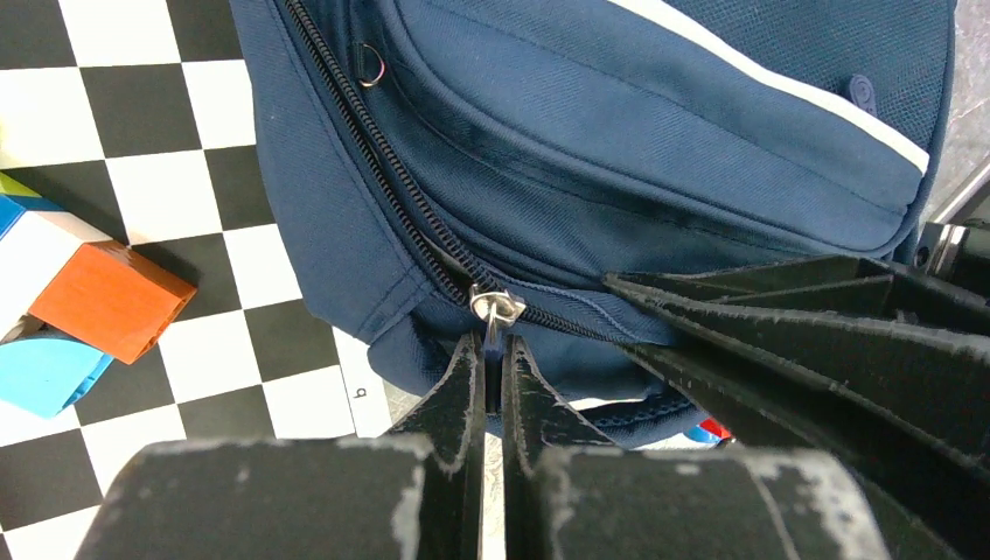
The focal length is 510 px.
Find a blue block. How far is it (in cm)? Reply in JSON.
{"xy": [41, 368], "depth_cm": 18.6}
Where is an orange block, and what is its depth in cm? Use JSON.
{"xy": [110, 301], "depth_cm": 19.0}
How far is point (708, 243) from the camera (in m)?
0.177
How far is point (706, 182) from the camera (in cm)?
16.6
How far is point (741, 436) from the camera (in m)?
0.129
